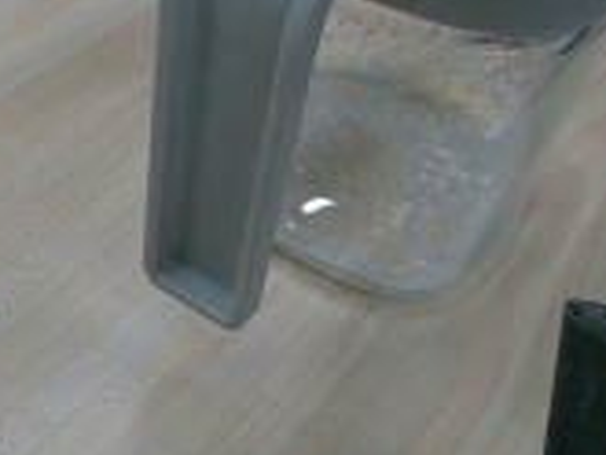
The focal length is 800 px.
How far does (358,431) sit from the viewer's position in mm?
158

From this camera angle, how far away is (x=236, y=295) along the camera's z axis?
0.135 m

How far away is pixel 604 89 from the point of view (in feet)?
0.809

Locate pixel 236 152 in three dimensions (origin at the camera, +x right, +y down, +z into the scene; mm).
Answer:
(-10, -11, 123)

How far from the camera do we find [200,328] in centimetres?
16.9

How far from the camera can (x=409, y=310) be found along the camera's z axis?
18.1cm

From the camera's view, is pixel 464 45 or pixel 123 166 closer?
pixel 464 45

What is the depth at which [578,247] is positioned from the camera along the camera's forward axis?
0.660 ft

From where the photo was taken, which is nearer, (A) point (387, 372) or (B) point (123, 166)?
(A) point (387, 372)

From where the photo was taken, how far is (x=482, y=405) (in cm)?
16.6

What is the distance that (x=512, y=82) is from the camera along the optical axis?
0.142 meters

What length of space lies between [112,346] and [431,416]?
6.7 cm

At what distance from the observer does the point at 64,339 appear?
16.2 centimetres

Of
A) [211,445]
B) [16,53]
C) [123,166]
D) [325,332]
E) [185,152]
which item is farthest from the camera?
[16,53]

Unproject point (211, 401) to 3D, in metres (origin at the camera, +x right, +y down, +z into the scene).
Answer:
(-0.019, 0.035, 0.157)

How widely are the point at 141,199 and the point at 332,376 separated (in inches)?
2.54

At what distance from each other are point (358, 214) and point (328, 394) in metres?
0.039

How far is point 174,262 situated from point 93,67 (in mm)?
102

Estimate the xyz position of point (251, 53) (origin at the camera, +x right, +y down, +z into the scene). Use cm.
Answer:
(-0.7, -2.4, 11.2)

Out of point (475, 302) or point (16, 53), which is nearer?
point (475, 302)

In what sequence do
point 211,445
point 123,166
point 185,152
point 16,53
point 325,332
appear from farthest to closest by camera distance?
point 16,53 → point 123,166 → point 325,332 → point 211,445 → point 185,152

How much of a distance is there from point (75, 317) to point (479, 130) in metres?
0.089

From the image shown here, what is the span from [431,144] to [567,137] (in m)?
0.088
